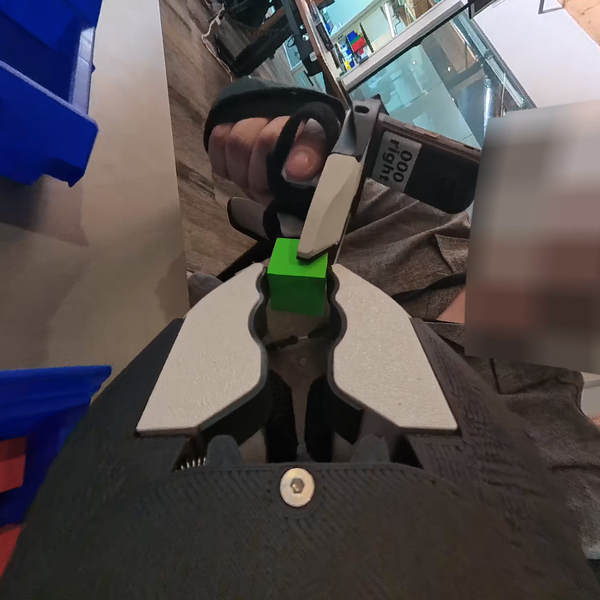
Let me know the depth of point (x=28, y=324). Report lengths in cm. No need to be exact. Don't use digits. Twenty centimetres
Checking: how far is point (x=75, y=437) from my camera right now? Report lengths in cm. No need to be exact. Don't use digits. Six centimetres
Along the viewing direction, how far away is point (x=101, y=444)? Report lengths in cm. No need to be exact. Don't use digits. Six centimetres
